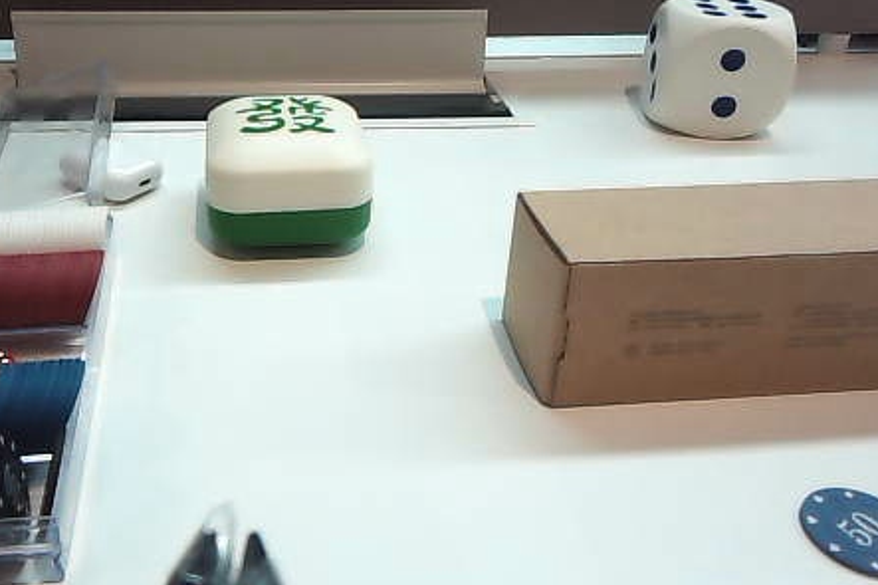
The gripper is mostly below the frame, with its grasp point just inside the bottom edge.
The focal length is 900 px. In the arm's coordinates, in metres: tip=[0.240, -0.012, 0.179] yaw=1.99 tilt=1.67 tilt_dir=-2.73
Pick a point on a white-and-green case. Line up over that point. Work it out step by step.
White-and-green case: pixel (288, 173)
Where the gripper would land: below the picture
Gap right in the picture ~ -0.009 m
Gap up in the picture ~ 0.343 m
Picture right, in the arm's axes = (cos(yaw), sin(yaw)) = (cos(1.99), sin(1.99)) = (-0.407, 0.913)
Picture up, in the arm's axes = (-sin(yaw), cos(yaw)) = (-0.913, -0.407)
Move = gap right * picture right + gap up * picture up = -0.009 * (-0.407, 0.913) + 0.343 * (-0.913, -0.407) = (-0.309, -0.148) m
New position = tip + move = (0.240, -0.012) + (-0.309, -0.148) = (-0.069, -0.160) m
Distance to move = sqrt((-0.309)**2 + (-0.148)**2) = 0.343 m
Already lined up (within 0.02 m)? 0.343 >= 0.02, so no
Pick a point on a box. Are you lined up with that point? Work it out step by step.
Box: pixel (734, 292)
Where the gripper would land: below the picture
Gap right in the picture ~ 0.166 m
Gap up in the picture ~ 0.238 m
Picture right, in the arm's axes = (cos(yaw), sin(yaw)) = (cos(1.99), sin(1.99)) = (-0.407, 0.913)
Picture up, in the arm's axes = (-sin(yaw), cos(yaw)) = (-0.913, -0.407)
Move = gap right * picture right + gap up * picture up = 0.166 * (-0.407, 0.913) + 0.238 * (-0.913, -0.407) = (-0.285, 0.055) m
New position = tip + move = (0.240, -0.012) + (-0.285, 0.055) = (-0.045, 0.043) m
Distance to move = sqrt((-0.285)**2 + 0.055**2) = 0.290 m
Lined up (within 0.02 m)? 0.290 >= 0.02, so no
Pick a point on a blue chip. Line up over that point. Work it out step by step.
Blue chip: pixel (863, 534)
Where the gripper would land: below the picture
Gap right in the picture ~ 0.190 m
Gap up in the picture ~ 0.167 m
Picture right, in the arm's axes = (cos(yaw), sin(yaw)) = (cos(1.99), sin(1.99)) = (-0.407, 0.913)
Picture up, in the arm's axes = (-sin(yaw), cos(yaw)) = (-0.913, -0.407)
Move = gap right * picture right + gap up * picture up = 0.190 * (-0.407, 0.913) + 0.167 * (-0.913, -0.407) = (-0.230, 0.106) m
New position = tip + move = (0.240, -0.012) + (-0.230, 0.106) = (0.010, 0.094) m
Distance to move = sqrt((-0.230)**2 + 0.106**2) = 0.253 m
Already lined up (within 0.02 m)? 0.253 >= 0.02, so no
